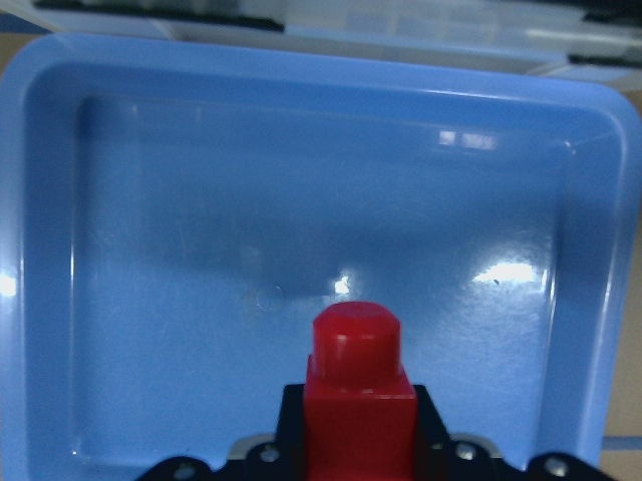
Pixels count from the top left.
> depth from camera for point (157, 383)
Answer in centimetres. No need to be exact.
27 centimetres
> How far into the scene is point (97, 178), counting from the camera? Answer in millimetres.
256 millimetres
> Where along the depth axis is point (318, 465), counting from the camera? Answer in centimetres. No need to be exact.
14 centimetres
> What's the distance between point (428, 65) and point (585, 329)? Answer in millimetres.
173 millimetres
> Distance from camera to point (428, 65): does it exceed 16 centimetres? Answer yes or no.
yes
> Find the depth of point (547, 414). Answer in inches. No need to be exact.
11 inches
